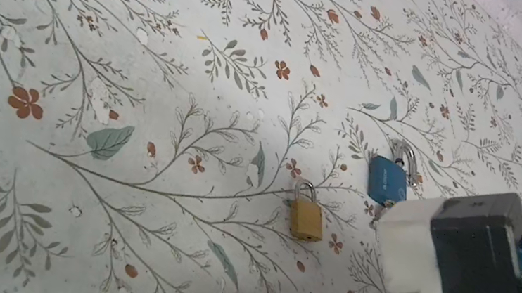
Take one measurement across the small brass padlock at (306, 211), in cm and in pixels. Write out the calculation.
Actual size ≈ 4.7 cm
Edges: (306, 180), (306, 240)
Size in the image = 240 - 180 = 60 px
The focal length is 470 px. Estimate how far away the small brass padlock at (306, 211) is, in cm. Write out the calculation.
Depth = focal length × actual size / size in the image = 470 × 4.7 / 60 = 36.8 cm
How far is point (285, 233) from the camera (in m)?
0.33
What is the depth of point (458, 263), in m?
0.16
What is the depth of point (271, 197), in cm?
33.7
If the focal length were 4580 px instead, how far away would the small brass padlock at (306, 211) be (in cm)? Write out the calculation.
Depth = focal length × actual size / size in the image = 4580 × 4.7 / 60 = 358.8 cm
